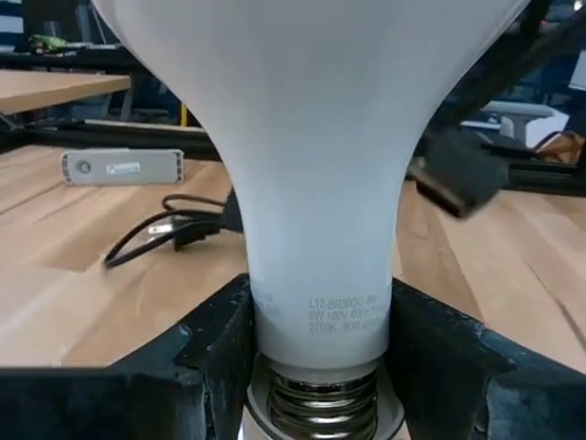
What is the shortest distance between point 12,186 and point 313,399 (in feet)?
1.24

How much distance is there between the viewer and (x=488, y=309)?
8.64 inches

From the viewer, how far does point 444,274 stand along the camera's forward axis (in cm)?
24.7

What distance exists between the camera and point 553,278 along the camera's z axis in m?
0.25

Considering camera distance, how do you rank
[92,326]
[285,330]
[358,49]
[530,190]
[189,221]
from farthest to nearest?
[530,190] > [189,221] > [92,326] > [285,330] > [358,49]

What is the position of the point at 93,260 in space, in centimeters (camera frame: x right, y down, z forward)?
(-12.9, 2.6, 24.7)

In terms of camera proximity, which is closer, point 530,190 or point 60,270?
point 60,270

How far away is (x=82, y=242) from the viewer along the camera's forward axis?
0.873 feet

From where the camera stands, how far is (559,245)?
284mm

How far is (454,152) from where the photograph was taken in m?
0.22

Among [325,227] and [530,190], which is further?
[530,190]

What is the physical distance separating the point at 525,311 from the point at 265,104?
21.4cm

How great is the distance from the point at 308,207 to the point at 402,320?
0.109 ft

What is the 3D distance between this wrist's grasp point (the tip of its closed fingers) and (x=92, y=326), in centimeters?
14.0

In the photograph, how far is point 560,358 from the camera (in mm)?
190

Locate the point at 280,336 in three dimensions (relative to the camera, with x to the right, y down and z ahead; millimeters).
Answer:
(-3, 25, 85)

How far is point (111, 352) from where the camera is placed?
0.593 ft

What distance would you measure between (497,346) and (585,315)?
0.645ft

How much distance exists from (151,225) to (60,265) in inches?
2.69

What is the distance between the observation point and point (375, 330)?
0.09 m

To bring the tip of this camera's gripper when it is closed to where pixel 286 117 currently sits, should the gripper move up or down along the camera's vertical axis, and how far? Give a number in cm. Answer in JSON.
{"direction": "up", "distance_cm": 3.6}

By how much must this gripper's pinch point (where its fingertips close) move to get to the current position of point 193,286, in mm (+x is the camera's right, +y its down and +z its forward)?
(-62, 19, 118)

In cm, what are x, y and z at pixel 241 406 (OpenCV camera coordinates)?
(-1.1, 4.1, 8.5)

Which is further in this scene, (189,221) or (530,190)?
(530,190)

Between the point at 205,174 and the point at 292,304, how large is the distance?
0.32 m

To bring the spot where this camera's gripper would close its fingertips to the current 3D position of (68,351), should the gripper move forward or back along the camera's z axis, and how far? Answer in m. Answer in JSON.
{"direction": "forward", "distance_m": 0.070}

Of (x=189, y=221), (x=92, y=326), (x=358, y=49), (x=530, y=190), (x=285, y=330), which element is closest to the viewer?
(x=358, y=49)
